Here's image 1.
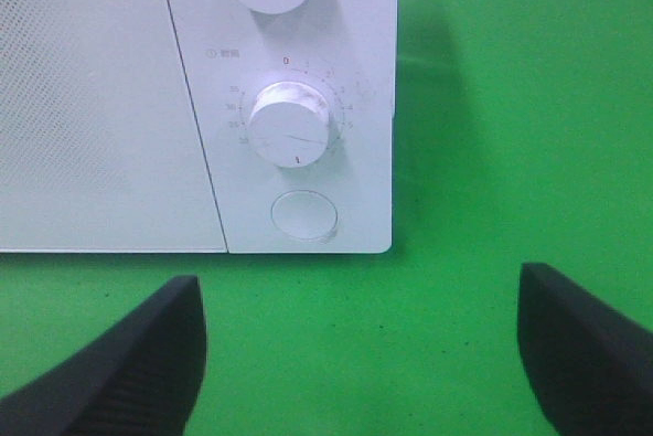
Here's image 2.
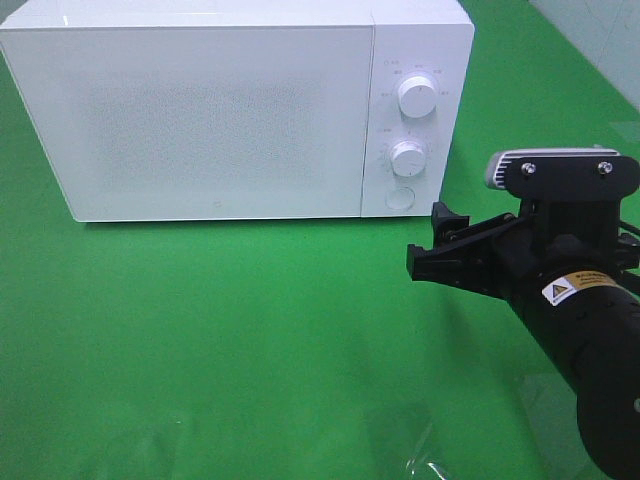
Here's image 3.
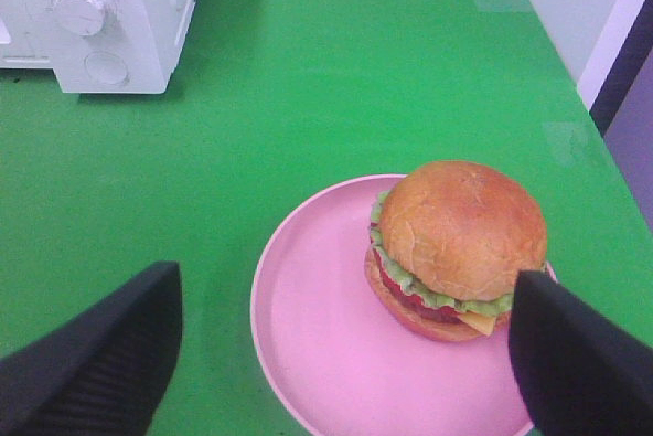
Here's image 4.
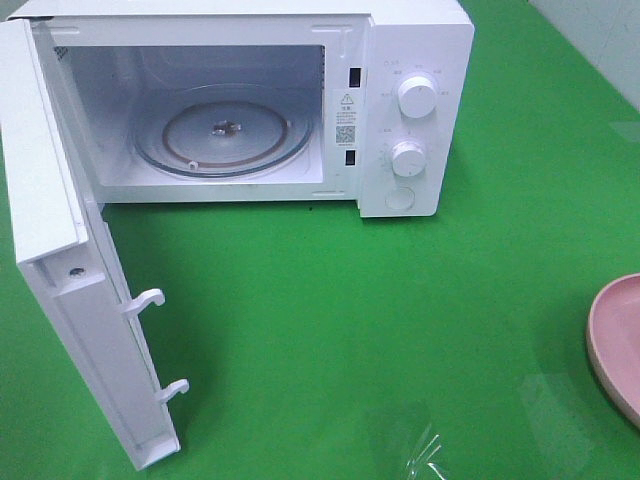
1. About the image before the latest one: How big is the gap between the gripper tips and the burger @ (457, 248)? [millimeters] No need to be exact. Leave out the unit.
213
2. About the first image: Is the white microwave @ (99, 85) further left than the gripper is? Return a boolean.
true
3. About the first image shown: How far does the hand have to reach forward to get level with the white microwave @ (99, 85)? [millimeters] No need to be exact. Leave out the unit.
150
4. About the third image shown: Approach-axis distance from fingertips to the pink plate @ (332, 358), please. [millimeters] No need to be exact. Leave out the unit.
189
